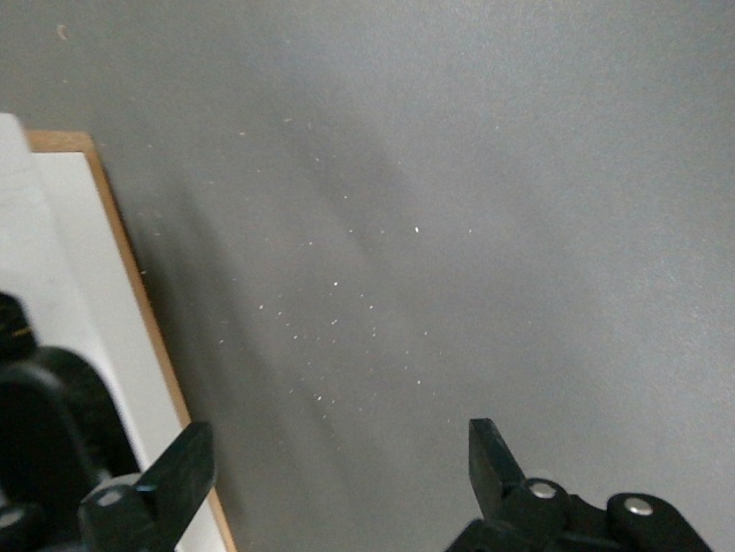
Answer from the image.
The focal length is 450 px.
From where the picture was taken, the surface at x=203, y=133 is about 0.26 meters away.
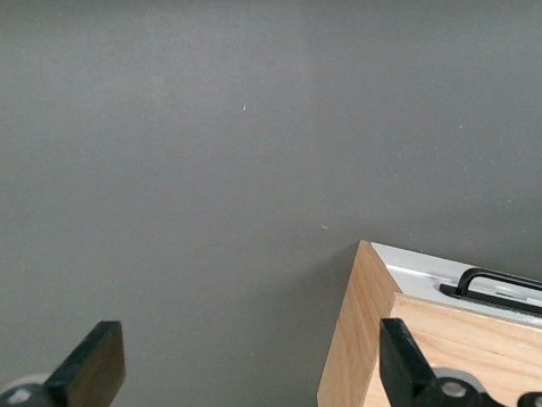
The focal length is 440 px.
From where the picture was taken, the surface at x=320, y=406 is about 0.64 meters away.
